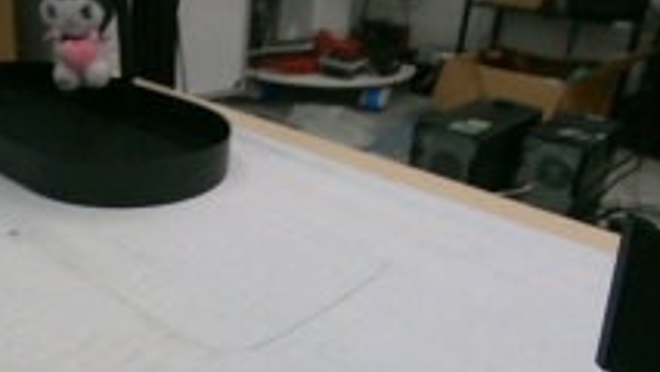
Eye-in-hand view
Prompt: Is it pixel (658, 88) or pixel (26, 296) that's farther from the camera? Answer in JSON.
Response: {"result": "pixel (658, 88)"}

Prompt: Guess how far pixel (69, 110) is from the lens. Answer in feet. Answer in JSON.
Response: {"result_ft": 1.9}

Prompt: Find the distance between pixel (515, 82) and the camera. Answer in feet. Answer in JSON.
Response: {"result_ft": 8.4}

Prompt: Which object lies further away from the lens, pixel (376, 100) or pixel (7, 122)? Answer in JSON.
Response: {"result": "pixel (376, 100)"}

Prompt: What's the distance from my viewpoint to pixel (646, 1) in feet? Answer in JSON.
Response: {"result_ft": 9.0}

